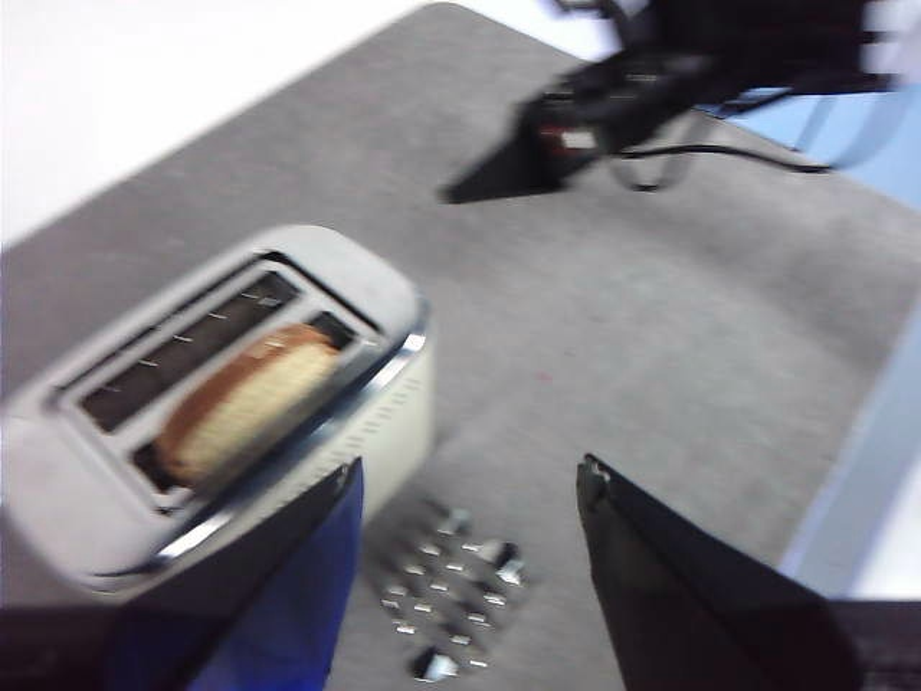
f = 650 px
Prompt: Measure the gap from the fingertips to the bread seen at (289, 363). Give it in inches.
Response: approx. 10.2 inches

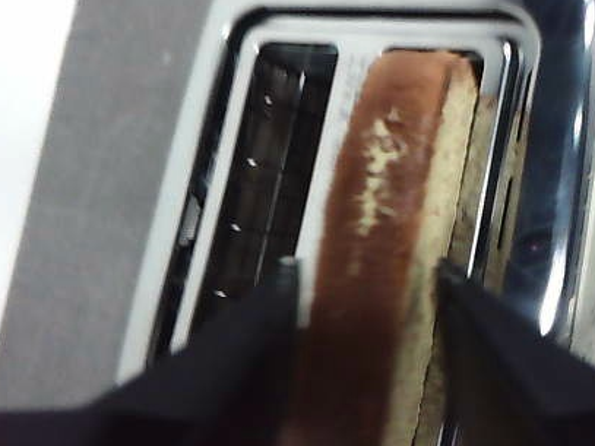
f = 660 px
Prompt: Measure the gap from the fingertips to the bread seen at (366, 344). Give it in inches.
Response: approx. 0.9 inches

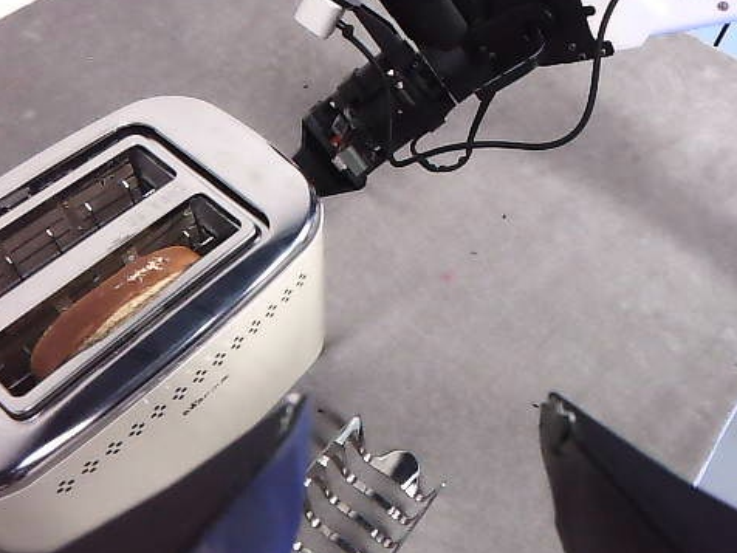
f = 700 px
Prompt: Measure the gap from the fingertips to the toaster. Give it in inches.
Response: approx. 10.4 inches

